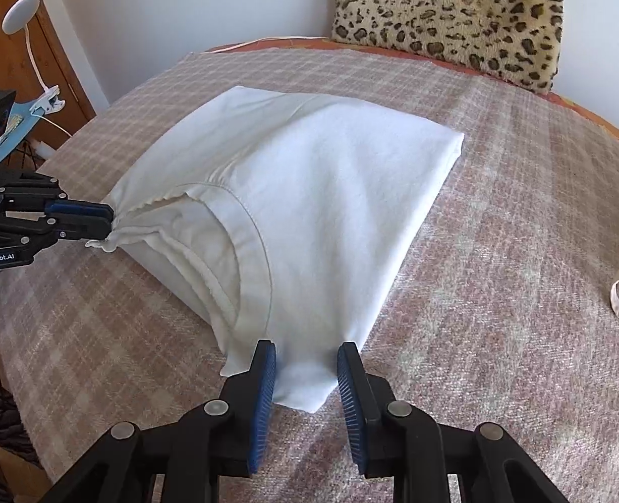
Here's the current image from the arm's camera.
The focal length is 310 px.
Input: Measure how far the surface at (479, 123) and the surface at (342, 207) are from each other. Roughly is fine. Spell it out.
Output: Nineteen centimetres.
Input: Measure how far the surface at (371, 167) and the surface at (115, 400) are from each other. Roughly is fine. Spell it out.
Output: Twenty centimetres.
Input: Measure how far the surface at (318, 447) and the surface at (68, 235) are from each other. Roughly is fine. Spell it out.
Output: Twenty-one centimetres.
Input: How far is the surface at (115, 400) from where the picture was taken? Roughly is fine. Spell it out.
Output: Thirteen centimetres.
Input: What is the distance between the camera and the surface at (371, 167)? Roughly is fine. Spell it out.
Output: Seventeen centimetres.
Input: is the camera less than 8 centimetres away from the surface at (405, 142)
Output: No.
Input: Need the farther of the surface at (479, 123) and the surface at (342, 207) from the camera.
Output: The surface at (479, 123).
